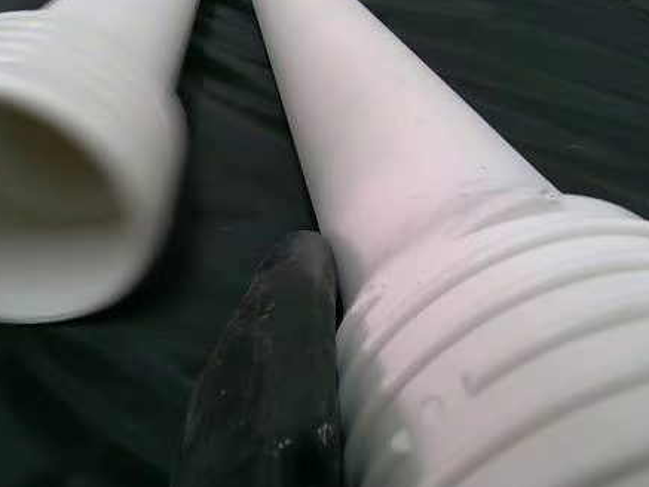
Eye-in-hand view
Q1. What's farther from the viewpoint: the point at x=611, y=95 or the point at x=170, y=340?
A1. point at x=611, y=95

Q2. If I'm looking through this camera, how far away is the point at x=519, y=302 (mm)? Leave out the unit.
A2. 71

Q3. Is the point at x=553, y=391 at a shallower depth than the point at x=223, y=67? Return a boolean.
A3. true

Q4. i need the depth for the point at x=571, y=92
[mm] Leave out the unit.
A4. 206

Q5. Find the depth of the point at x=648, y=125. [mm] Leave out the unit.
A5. 190

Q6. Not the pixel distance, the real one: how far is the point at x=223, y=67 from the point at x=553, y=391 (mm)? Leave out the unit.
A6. 172

